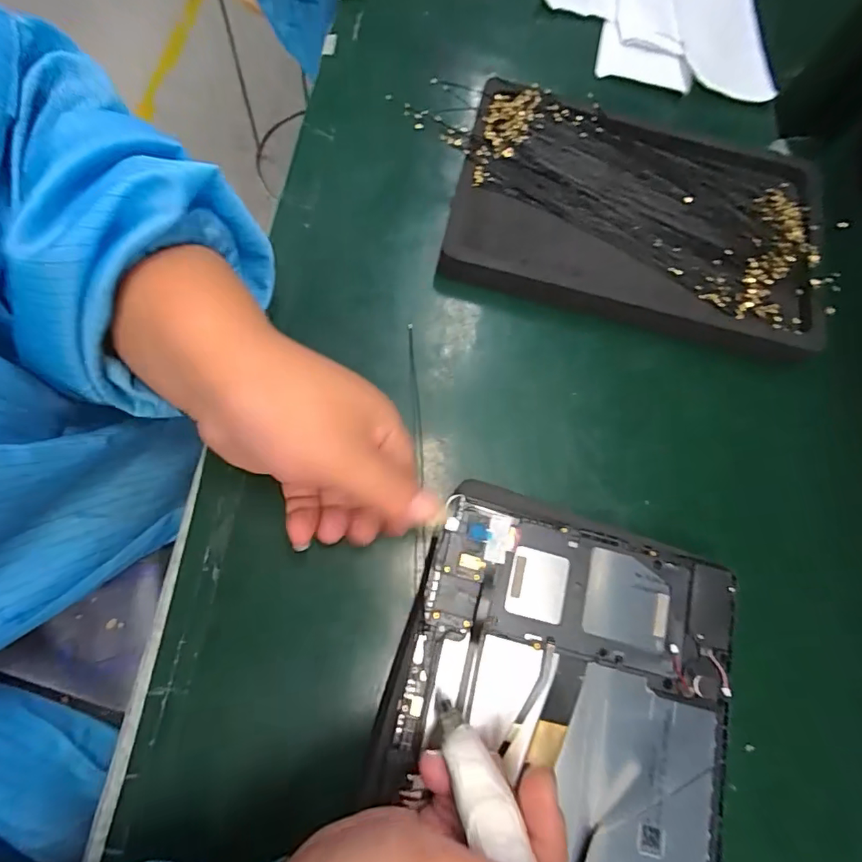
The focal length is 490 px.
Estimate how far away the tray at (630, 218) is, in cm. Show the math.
Endpoints: (459, 174), (816, 265)
Physical span ~ 23.4 cm
Apparent span = sqrt((816 - 459)**2 + (265 - 174)**2) = 368 px
Depth = focal length * physical span / apparent span = 490 * 23.4 / 368 = 31.2 cm
